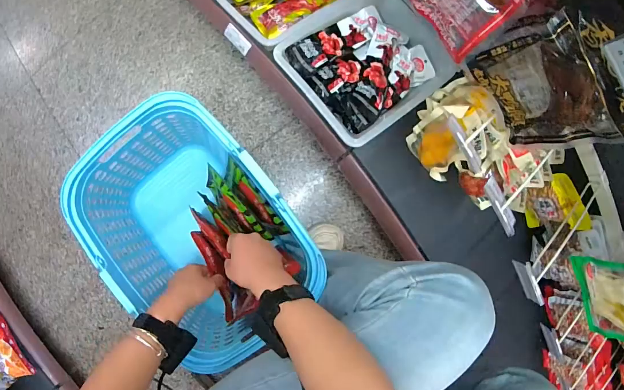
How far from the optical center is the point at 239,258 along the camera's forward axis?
455mm

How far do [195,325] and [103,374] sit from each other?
33.4cm

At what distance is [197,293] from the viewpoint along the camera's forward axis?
47.1 centimetres

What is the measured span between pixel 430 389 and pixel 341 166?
502 mm

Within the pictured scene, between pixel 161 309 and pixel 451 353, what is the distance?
0.360 metres

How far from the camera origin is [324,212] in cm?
84.4

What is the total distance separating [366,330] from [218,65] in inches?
27.99

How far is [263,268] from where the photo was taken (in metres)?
0.437

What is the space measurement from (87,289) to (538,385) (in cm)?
99.1

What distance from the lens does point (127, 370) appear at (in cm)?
31.4

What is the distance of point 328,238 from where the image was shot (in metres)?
0.778

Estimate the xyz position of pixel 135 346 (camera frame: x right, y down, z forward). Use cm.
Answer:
(-20.3, 17.5, 34.7)

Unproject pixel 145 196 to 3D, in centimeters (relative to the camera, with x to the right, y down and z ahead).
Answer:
(-38.2, -0.4, 75.5)

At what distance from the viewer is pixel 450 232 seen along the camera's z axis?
2.520 ft

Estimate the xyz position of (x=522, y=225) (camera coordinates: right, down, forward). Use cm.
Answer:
(51.0, 5.6, 74.3)

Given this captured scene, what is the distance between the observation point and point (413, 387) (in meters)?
0.334

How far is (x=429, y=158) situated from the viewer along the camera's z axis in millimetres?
598
